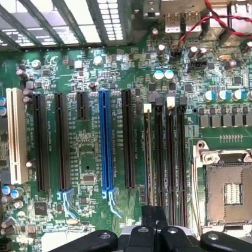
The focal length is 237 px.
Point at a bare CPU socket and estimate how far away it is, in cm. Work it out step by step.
Pixel: (232, 191)
Edges: (232, 164), (234, 224)
Size in pixels = sqrt((234 - 232)^2 + (224 - 164)^2) = 60 px
Real size: about 5.6 cm
Distance = focal length * real size / size in pixels = 237 * 5.6 / 60 = 22.1 cm
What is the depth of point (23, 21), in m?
0.17
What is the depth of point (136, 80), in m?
0.22
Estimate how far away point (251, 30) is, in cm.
18.9
